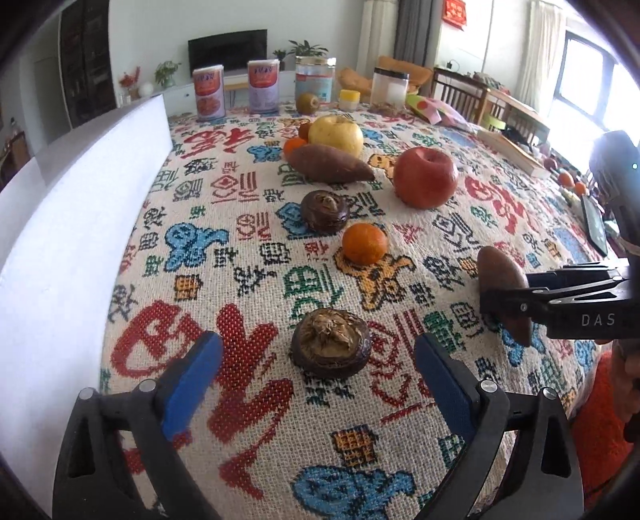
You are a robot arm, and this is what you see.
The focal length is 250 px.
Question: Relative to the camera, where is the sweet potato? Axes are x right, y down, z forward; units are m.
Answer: 0.004, -0.102, 0.233

